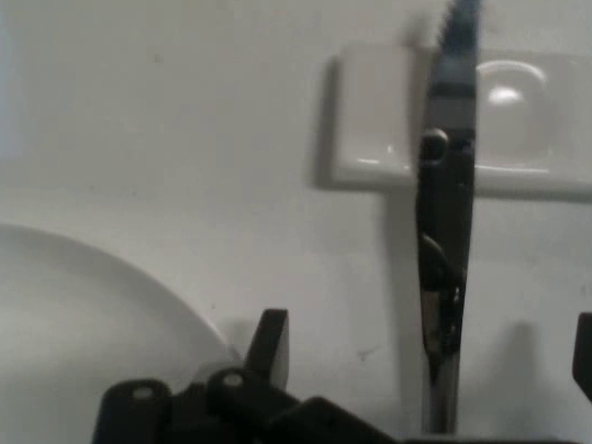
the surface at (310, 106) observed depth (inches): 8
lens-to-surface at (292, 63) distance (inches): 8
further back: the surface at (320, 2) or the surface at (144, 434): surface at (320, 2)
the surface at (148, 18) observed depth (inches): 8
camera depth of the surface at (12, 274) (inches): 8
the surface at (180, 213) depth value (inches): 8
